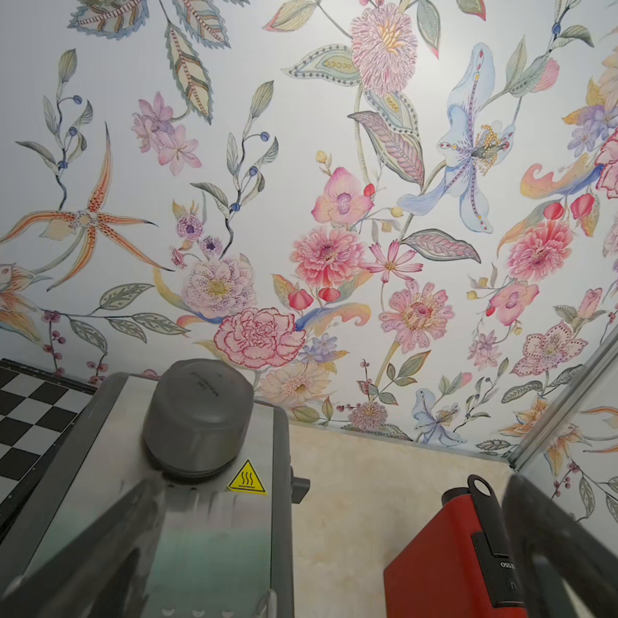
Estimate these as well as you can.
Input: How far ahead along the tool axis is the yellow warning sticker @ (245, 483) from the TCP in cm? Round it.
Output: 11 centimeters
Input: Side offset from my fingertips to the yellow warning sticker @ (245, 483) in cm? Round it.
Output: 7 centimeters to the left
